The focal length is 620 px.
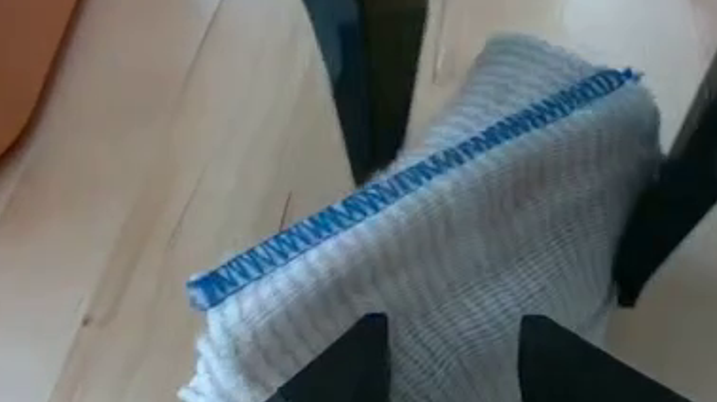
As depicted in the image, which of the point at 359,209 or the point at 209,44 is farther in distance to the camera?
the point at 209,44

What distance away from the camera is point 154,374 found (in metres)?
0.165

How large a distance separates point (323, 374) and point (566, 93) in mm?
84

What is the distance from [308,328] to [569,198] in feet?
0.197

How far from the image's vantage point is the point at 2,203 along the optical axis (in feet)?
0.697

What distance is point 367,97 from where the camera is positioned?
0.470ft

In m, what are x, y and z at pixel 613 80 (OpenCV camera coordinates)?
(0.056, -0.026, 0.132)

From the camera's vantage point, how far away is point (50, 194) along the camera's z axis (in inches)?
8.32

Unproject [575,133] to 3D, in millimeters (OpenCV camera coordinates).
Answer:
(44, -14, 123)

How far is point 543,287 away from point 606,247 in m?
0.019

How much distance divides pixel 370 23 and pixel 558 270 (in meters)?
0.067

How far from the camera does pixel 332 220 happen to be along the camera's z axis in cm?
11.1

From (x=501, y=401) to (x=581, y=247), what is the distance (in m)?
0.036

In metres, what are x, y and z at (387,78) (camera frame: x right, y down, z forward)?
(0.007, -0.029, 0.149)

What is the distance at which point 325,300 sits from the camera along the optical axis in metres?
0.107

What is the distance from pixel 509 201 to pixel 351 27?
0.168 ft

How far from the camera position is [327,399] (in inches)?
2.80

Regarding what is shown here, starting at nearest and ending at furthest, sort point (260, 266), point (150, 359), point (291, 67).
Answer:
point (260, 266) < point (150, 359) < point (291, 67)

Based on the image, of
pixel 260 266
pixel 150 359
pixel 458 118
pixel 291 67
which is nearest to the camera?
pixel 260 266

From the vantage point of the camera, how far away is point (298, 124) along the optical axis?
21.2cm

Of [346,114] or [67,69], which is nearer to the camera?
[346,114]

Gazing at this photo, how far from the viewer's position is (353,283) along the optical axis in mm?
108

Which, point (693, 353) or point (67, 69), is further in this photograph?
point (67, 69)
